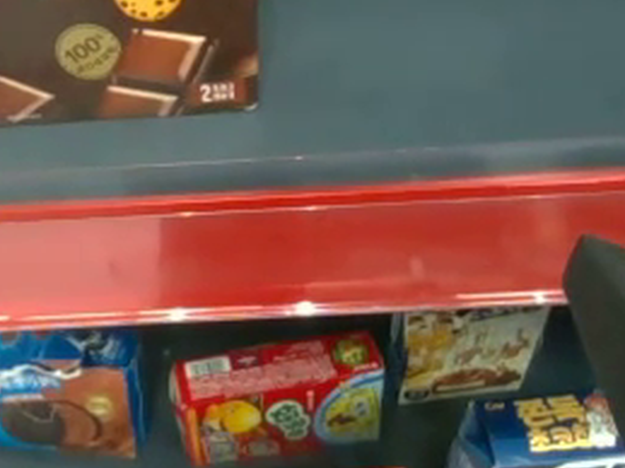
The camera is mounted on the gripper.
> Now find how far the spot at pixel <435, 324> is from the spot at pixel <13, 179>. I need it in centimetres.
~37.2 cm
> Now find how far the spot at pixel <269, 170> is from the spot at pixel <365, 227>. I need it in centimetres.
~3.2 cm
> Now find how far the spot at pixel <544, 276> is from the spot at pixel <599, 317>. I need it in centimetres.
~11.9 cm
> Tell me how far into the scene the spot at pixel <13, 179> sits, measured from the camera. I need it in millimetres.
~216 mm
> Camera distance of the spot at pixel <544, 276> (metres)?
~0.242 m
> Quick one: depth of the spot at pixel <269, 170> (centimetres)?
~22.6 cm
